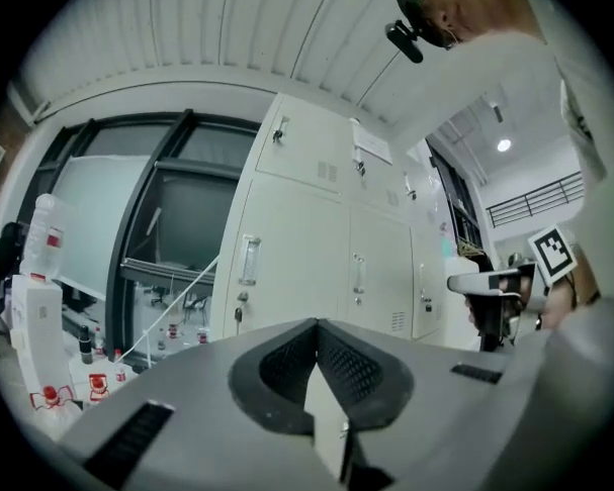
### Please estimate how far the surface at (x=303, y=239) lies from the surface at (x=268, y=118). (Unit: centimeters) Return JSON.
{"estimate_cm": 43.6}

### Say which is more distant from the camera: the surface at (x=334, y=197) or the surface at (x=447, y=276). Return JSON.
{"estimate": "surface at (x=447, y=276)"}

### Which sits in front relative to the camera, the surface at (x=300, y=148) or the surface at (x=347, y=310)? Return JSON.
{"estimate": "surface at (x=347, y=310)"}

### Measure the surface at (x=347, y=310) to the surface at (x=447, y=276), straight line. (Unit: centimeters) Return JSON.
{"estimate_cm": 57.7}

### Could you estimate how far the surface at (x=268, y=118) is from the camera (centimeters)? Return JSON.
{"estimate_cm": 42.3}

